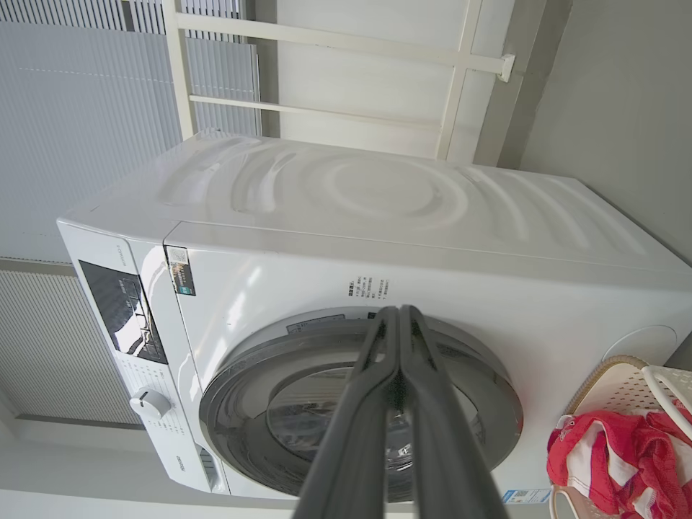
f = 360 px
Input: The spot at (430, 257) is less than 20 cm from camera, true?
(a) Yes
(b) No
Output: b
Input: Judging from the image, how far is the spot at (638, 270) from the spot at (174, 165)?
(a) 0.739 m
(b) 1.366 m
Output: a
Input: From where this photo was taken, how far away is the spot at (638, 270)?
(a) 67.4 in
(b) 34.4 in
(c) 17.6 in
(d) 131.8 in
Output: c
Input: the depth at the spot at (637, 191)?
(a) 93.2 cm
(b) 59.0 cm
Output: b
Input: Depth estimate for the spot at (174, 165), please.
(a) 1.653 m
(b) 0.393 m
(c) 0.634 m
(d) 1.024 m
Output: c
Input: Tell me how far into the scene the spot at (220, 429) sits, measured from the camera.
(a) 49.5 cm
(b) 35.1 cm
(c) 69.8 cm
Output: a
